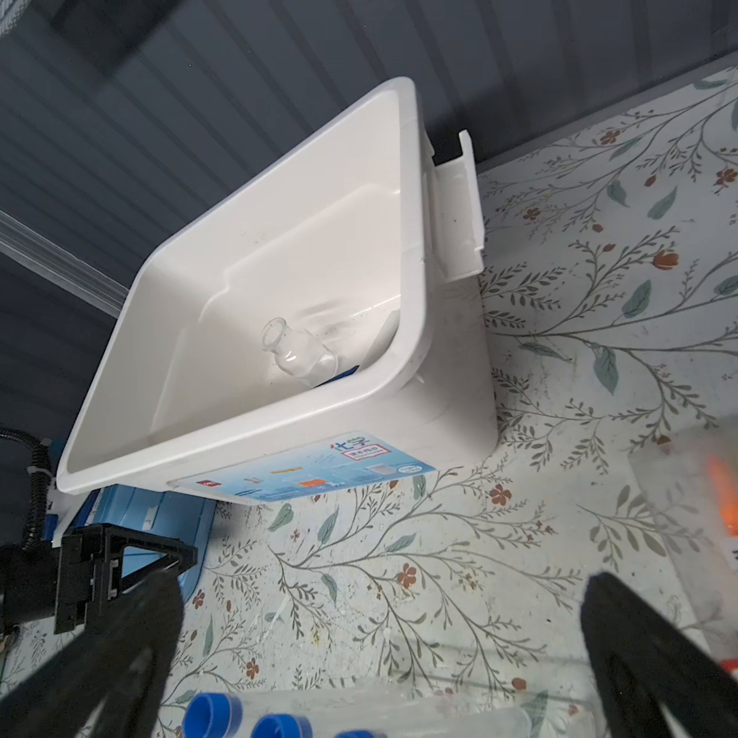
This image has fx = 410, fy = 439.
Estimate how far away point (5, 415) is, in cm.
70.6
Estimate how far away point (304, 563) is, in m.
0.366
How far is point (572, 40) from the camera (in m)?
0.381
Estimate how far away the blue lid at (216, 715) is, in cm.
15.8
